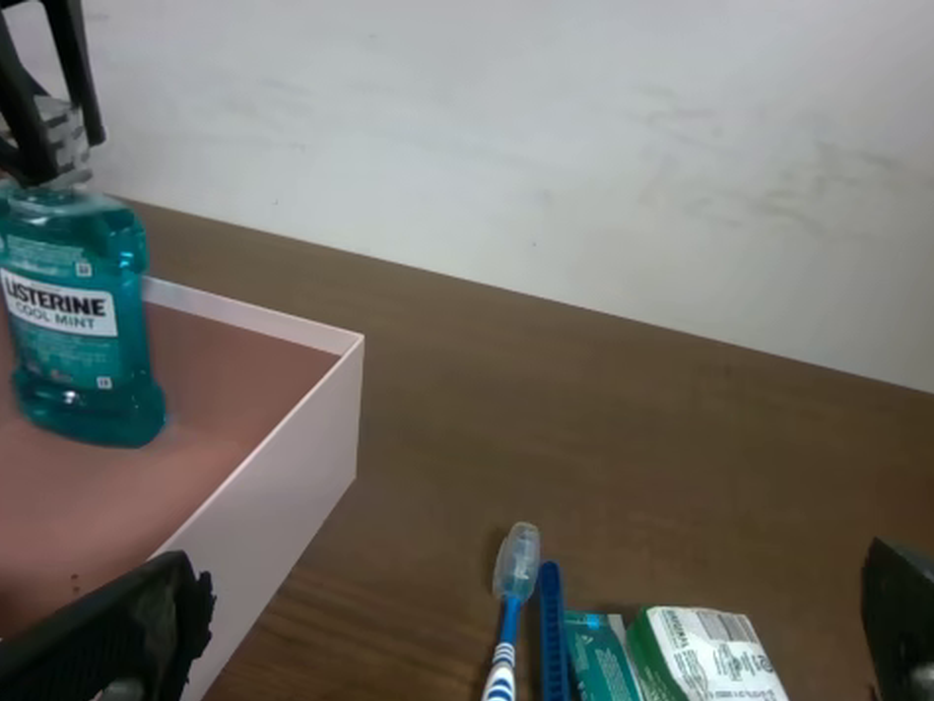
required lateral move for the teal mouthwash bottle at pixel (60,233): Left
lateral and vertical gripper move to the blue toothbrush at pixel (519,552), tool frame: Right by 0.2 inches, down by 5.7 inches
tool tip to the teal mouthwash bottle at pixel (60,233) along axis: 8.2 inches
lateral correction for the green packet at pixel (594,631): Right
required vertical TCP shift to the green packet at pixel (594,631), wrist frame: Down by 6.5 inches
